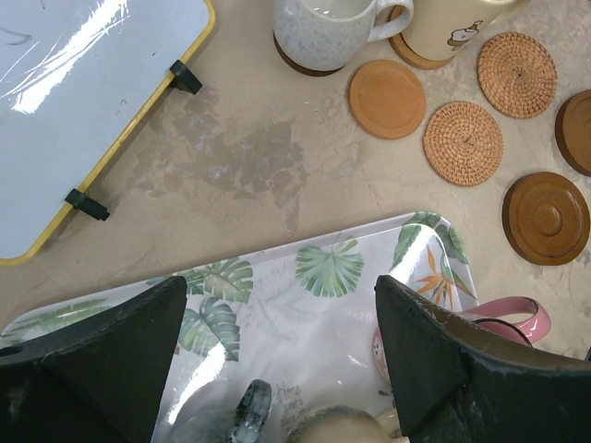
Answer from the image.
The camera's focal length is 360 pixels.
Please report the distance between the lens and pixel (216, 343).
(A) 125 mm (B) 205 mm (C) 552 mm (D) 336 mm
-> (D) 336 mm
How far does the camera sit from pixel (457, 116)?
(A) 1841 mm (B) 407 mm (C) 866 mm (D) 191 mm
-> (B) 407 mm
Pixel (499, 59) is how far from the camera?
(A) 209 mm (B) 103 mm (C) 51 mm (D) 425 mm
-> (D) 425 mm
